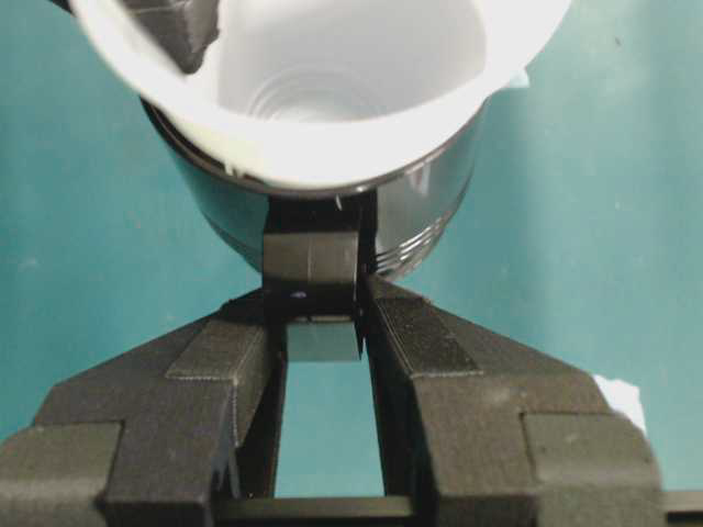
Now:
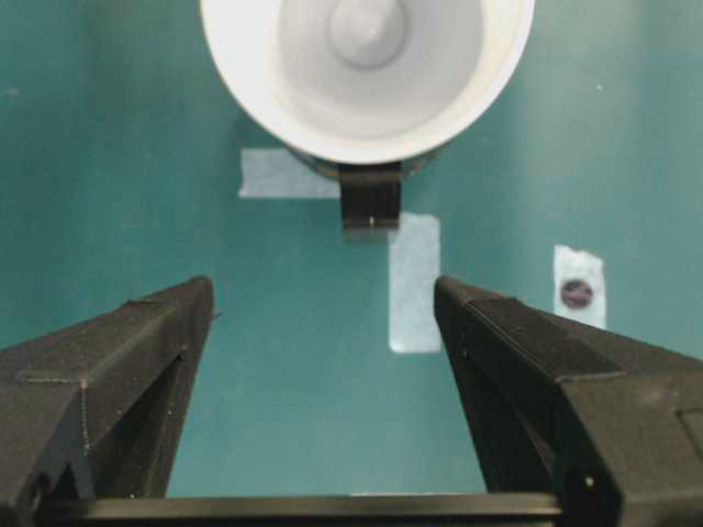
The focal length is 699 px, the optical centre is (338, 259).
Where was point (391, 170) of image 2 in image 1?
moved
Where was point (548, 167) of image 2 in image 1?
[575, 297]
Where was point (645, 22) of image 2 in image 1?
[662, 134]
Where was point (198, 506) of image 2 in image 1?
on the gripper
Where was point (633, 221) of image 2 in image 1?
[670, 346]
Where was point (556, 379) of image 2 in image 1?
on the gripper
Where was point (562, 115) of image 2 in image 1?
[585, 241]
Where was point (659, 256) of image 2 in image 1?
[701, 381]
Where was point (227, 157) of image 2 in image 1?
hidden
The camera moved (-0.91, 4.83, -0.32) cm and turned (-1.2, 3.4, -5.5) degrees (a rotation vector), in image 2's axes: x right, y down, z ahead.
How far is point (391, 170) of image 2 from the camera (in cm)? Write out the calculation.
Same point in image 1: it moved, so can't triangulate
Estimated depth ≈ 19.0 cm
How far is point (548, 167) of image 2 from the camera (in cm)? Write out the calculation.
Same point in image 1: (575, 297)
Lens distortion: small
With the camera's turn undone = (575, 297) rotated by (1.2, -3.4, 5.5) degrees = (526, 302)
Parallax in y = 302 - 167 = 135 px
Pixels from centre = 302 - 259 = 43 px
Depth = (focal length × move down - pixels from centre × move ahead) / parallax = (699 × 4.83 - 43 × (-0.32)) / 135 = (3376.17 - (-13.76)) / 135 = 3389.93 / 135 = 25.1 cm
